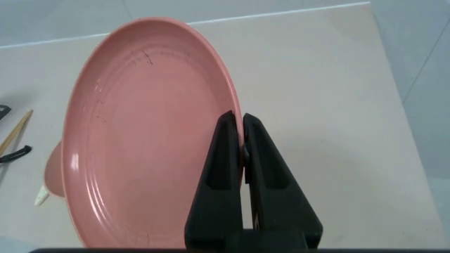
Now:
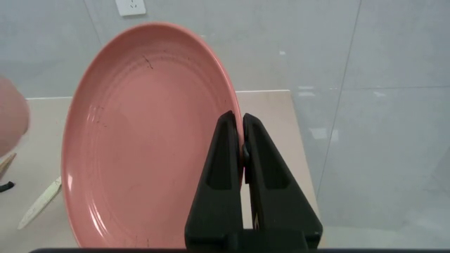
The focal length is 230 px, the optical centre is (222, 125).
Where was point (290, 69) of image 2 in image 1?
out of view
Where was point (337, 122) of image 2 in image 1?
[439, 45]
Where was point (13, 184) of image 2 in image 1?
[30, 148]
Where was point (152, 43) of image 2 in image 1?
moved
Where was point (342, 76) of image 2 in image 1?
out of view
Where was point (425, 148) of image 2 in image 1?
out of view
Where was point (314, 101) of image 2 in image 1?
[408, 14]
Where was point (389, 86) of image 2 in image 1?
out of view
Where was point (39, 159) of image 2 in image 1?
[54, 118]
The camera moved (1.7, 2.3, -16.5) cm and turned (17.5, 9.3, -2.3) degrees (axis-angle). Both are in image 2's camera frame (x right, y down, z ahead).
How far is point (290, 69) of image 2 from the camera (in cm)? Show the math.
Match in image 1: out of view, so can't triangulate
Estimated depth ≈ 71.7 cm
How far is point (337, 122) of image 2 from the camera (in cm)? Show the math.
Match in image 1: (439, 45)
Lens distortion: small
With the camera's turn undone = (439, 45) rotated by (-17.5, -9.3, 2.3) degrees = (371, 130)
Shift in x = 371 - 337 = 34 px
Pixels from centre = 371 - 222 = 149 px
Depth = (focal length × move right - pixels from centre × move ahead) / shift = (230 × 1.7 - 149 × (-16.5)) / 34 = (391 - (-2458.5)) / 34 = 2849.5 / 34 = 83.8 cm
